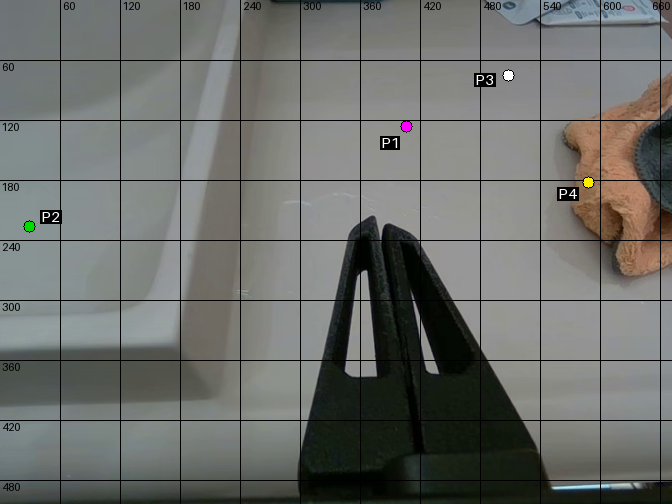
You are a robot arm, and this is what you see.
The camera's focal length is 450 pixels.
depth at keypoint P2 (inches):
13.4
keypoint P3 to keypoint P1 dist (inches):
4.2
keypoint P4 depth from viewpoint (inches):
10.5
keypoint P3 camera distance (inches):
14.2
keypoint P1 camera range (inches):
13.0
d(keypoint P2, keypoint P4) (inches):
15.3
